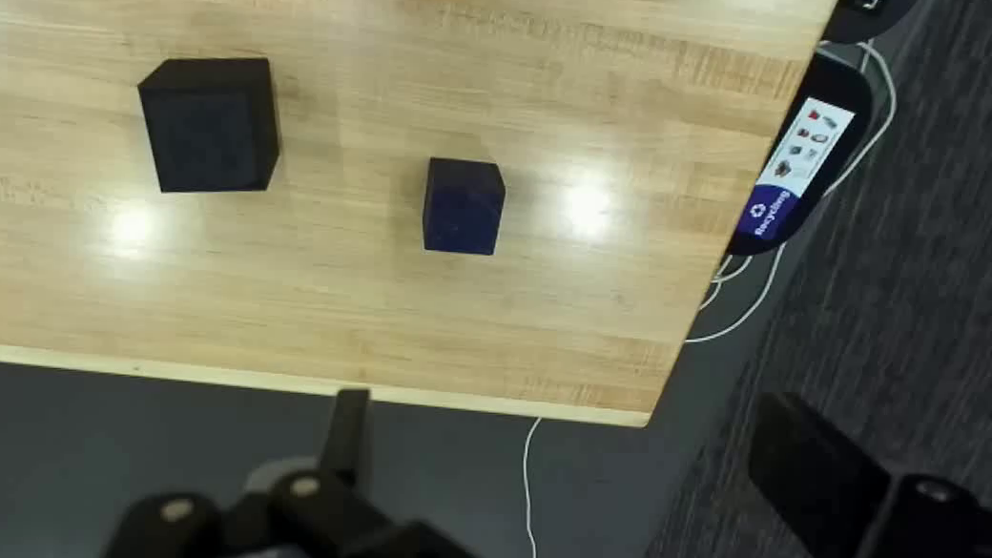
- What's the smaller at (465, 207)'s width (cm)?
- about 5.2 cm
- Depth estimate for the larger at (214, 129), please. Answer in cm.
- about 41.7 cm
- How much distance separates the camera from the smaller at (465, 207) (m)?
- about 0.466 m
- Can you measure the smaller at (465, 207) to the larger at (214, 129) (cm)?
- about 16.4 cm
